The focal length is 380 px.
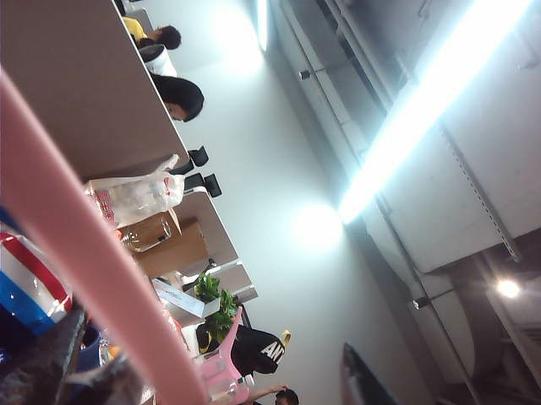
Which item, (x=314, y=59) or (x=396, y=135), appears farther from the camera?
(x=314, y=59)

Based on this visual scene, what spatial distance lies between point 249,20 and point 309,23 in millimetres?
1343

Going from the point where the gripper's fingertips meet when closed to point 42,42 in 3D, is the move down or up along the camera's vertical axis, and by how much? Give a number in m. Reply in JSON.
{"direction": "up", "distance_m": 0.260}

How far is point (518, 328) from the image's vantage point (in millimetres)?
3277

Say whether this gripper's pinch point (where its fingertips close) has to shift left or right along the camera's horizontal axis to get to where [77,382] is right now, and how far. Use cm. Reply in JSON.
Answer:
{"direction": "left", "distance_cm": 8.7}

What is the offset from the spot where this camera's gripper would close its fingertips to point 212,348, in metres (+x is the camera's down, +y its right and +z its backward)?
(0.551, -0.256, -1.471)

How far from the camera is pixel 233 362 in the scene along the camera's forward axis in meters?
1.930

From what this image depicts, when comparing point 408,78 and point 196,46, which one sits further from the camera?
point 196,46

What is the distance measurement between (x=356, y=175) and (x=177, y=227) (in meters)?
4.096

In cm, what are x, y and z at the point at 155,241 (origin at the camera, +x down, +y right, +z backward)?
(9.9, -31.8, -99.7)

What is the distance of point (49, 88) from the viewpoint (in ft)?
1.989

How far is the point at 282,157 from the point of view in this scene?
544.3 centimetres

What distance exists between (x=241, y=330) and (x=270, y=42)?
505.7 cm

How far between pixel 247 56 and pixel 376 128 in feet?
8.009

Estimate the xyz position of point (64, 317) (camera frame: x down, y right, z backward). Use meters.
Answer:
(0.063, -0.117, -0.212)

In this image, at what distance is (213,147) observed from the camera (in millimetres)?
5365

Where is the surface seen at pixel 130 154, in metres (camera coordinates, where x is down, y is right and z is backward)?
(-0.109, -0.327, -0.854)

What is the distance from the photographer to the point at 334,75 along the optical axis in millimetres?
4890

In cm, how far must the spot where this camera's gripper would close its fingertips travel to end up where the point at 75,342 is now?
14.4

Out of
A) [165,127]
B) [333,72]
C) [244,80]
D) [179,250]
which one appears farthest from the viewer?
[244,80]

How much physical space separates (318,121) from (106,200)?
5039mm

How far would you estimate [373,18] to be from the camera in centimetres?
399.4

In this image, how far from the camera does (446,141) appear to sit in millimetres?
2778

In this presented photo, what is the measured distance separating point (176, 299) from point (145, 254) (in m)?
0.205

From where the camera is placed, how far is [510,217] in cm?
249.1

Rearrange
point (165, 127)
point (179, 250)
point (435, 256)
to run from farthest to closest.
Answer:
point (435, 256) > point (179, 250) > point (165, 127)

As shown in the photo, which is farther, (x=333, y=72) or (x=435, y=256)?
(x=333, y=72)
